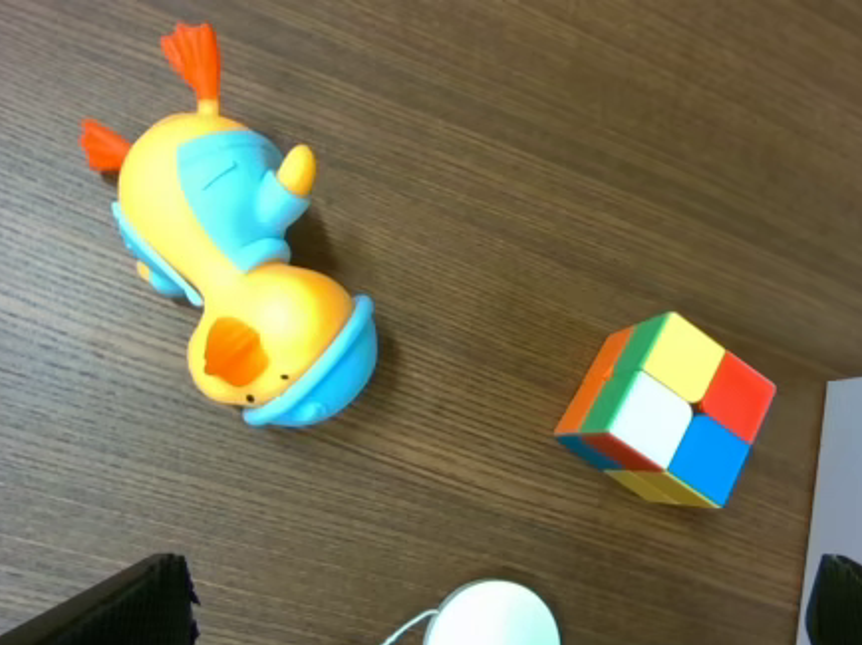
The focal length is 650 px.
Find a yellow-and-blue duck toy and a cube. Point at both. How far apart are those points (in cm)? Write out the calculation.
Yellow-and-blue duck toy: at (213, 191), depth ≈ 18.5 cm
Cube: at (668, 407), depth ≈ 21.6 cm
Gap across the image ≈ 15.3 cm
Depth gap = 21.6 − 18.5 = 3.1 cm
Straight-line distance = √(gap across the image² + depth gap²) = √(15.3² + 3.1²) = 15.6 cm
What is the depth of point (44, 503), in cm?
20.4
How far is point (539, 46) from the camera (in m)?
0.283
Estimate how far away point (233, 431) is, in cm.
22.3
